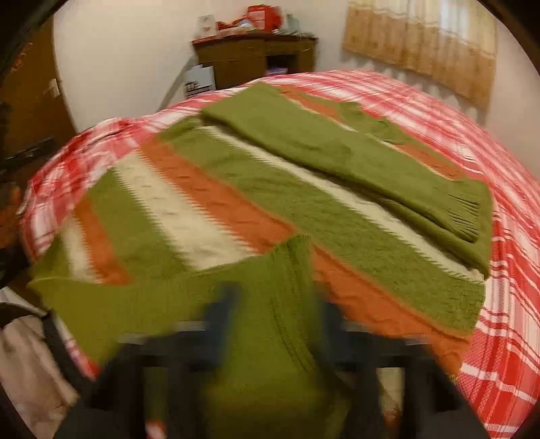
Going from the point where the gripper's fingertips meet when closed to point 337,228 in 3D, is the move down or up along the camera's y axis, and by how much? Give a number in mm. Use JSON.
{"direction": "up", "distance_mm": 39}

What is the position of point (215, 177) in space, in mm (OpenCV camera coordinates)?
(-53, -51, 186)

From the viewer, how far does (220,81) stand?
133.8 centimetres

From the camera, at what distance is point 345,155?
0.190 m

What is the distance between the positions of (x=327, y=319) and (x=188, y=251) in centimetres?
10.6

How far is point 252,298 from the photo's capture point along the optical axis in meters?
0.114

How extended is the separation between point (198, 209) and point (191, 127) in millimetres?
158

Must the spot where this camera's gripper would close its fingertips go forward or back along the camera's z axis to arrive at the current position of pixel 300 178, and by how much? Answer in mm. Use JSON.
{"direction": "forward", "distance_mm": 52}

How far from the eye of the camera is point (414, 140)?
259 mm

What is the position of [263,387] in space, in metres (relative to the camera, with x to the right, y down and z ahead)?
(-0.004, 0.077, 0.081)

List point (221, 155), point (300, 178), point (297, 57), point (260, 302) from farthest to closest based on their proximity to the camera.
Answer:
1. point (297, 57)
2. point (221, 155)
3. point (300, 178)
4. point (260, 302)

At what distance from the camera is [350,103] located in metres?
0.313

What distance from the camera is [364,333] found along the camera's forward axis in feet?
0.230

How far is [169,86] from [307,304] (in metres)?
1.940

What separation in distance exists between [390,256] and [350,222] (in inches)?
1.61

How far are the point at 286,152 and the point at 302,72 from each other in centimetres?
211.8

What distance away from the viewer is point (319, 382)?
0.085m

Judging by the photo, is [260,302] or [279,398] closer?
[279,398]

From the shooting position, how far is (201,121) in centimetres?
25.2

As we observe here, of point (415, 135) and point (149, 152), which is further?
point (415, 135)

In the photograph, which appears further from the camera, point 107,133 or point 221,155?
point 107,133

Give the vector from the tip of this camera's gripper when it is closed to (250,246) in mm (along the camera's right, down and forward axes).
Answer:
(-16, -27, 13)

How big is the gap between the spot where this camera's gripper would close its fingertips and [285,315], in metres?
0.024

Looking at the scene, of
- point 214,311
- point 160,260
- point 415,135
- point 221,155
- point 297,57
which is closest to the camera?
point 214,311

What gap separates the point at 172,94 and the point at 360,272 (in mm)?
1950

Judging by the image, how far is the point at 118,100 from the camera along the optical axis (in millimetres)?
1013

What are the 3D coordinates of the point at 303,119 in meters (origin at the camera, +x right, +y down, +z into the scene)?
(0.043, -0.152, 0.247)
